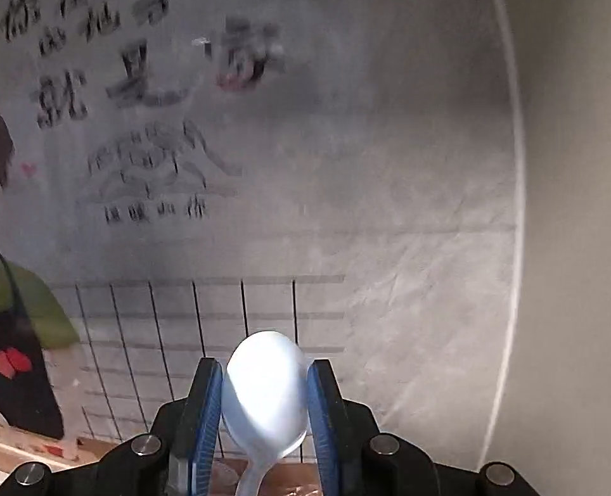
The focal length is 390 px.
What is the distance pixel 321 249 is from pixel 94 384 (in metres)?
0.273

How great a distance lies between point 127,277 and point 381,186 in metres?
0.223

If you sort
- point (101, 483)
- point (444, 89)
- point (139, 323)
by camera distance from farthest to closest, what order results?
point (139, 323) → point (444, 89) → point (101, 483)

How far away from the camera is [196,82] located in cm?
27.1

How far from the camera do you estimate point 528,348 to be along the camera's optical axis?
0.265 m

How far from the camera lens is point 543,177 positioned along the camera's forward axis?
0.235m

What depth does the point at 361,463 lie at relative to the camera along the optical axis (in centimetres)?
7.4

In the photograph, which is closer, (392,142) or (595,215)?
(595,215)

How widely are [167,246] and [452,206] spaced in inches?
8.87

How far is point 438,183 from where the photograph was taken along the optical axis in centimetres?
27.6

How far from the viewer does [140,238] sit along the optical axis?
0.994ft

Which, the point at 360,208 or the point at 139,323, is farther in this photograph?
the point at 139,323

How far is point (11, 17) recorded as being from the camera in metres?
0.259

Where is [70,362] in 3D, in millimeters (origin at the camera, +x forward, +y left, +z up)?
(341, 244, -118)

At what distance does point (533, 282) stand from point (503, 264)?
31mm

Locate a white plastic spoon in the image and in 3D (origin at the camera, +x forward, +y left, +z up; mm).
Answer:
(263, 391), at (115, 13, -45)

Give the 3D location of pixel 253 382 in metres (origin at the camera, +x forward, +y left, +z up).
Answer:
(0.117, 0.016, -0.042)

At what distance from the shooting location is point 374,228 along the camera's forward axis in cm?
28.7
